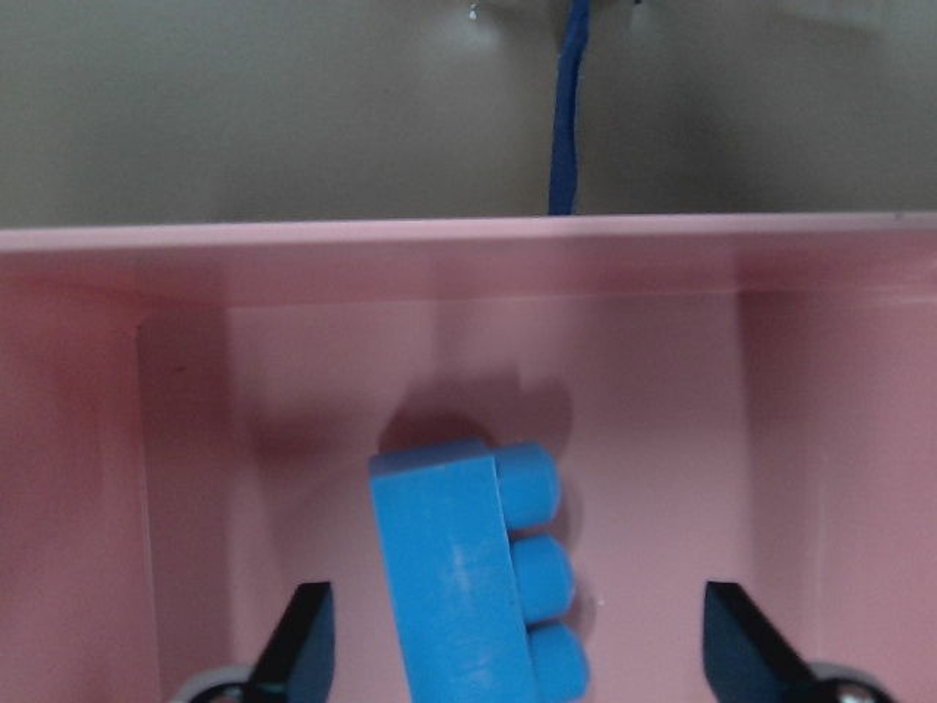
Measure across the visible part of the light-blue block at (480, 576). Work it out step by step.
Actual span ≈ 5.5 cm
Endpoints: (391, 590), (566, 563)
Apparent span = sqrt((566 - 391)^2 + (590 - 563)^2) = 177 px
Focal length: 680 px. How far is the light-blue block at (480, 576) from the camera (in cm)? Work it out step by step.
Depth = focal length * actual span / apparent span = 680 * 5.5 / 177 = 21.1 cm
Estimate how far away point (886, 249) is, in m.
0.182
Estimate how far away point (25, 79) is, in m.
0.224
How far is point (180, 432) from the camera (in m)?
0.231
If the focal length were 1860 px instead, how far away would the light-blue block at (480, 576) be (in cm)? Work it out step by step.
Depth = focal length * actual span / apparent span = 1860 * 5.5 / 177 = 57.8 cm
